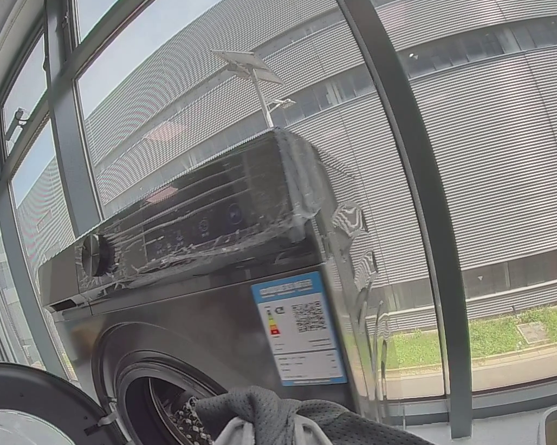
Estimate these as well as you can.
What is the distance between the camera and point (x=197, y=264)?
27.0 cm
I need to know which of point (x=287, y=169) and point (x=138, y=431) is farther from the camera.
Point (x=138, y=431)
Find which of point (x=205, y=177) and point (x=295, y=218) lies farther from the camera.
Point (x=205, y=177)
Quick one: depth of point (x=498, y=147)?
67.6 cm
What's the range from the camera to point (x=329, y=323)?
23.1 cm
